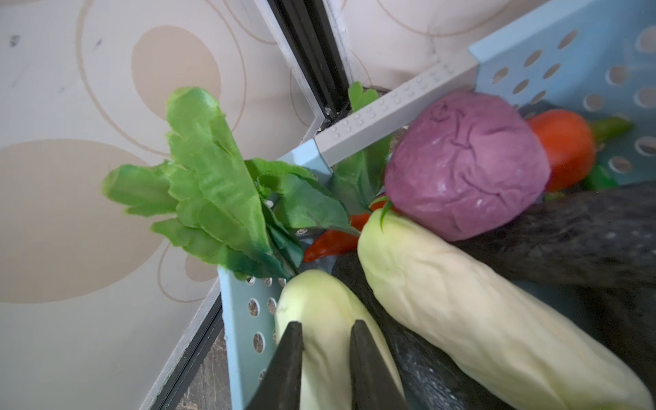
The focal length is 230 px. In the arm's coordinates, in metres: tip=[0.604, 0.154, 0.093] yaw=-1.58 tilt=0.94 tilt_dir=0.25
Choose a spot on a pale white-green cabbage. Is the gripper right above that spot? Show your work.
Pale white-green cabbage: at (511, 342)
Going straight down, the gripper lands at: (323, 338)
Offset right in the image ≈ 0.063 m
Offset up in the image ≈ 0.000 m
Image right, in the arm's axes = (cos(yaw), sin(yaw)) = (cos(-1.58), sin(-1.58)) = (-0.009, -1.000)
Image up, in the arm's axes = (-sin(yaw), cos(yaw)) = (1.000, -0.009)
Move = offset right · image right + offset up · image up = 0.063 · (-0.009, -1.000) + 0.000 · (1.000, -0.009) = (-0.001, -0.063) m
New position = tip + move = (0.604, 0.154) + (-0.001, -0.063) = (0.603, 0.091) m
Distance to move = √((-0.001)² + (-0.063)²) = 0.063 m
Lined up (within 0.02 m)? 0.063 ≥ 0.02, so no
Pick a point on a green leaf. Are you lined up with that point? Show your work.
Green leaf: at (135, 185)
Going straight down, the gripper lands at: (323, 338)
Offset right in the image ≈ -0.070 m
Offset up in the image ≈ 0.055 m
Image right, in the arm's axes = (cos(yaw), sin(yaw)) = (cos(-1.58), sin(-1.58)) = (-0.009, -1.000)
Image up, in the arm's axes = (-sin(yaw), cos(yaw)) = (1.000, -0.009)
Move = offset right · image right + offset up · image up = -0.070 · (-0.009, -1.000) + 0.055 · (1.000, -0.009) = (0.056, 0.070) m
New position = tip + move = (0.604, 0.154) + (0.056, 0.070) = (0.660, 0.224) m
Distance to move = √(0.056² + 0.070²) = 0.090 m
Lined up (within 0.02 m)? 0.090 ≥ 0.02, so no
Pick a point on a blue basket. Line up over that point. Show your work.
Blue basket: at (572, 57)
Going straight down, the gripper lands at: (323, 338)
Offset right in the image ≈ 0.128 m
Offset up in the image ≈ 0.115 m
Image right, in the arm's axes = (cos(yaw), sin(yaw)) = (cos(-1.58), sin(-1.58)) = (-0.009, -1.000)
Image up, in the arm's axes = (-sin(yaw), cos(yaw)) = (1.000, -0.009)
Move = offset right · image right + offset up · image up = 0.128 · (-0.009, -1.000) + 0.115 · (1.000, -0.009) = (0.114, -0.129) m
New position = tip + move = (0.604, 0.154) + (0.114, -0.129) = (0.718, 0.025) m
Distance to move = √(0.114² + (-0.129)²) = 0.172 m
Lined up to begin with (within 0.02 m)? 0.172 ≥ 0.02, so no
